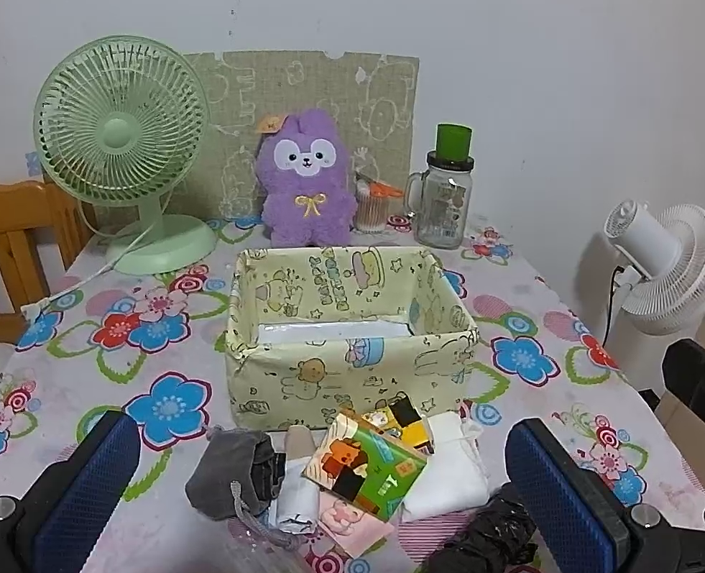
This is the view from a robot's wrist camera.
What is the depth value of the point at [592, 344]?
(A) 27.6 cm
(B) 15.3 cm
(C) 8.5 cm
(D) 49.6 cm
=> D
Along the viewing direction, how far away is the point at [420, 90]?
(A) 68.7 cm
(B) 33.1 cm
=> A
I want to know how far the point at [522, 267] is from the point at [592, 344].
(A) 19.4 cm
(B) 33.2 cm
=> A
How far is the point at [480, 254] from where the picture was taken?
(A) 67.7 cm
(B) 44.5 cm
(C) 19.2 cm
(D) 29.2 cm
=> A
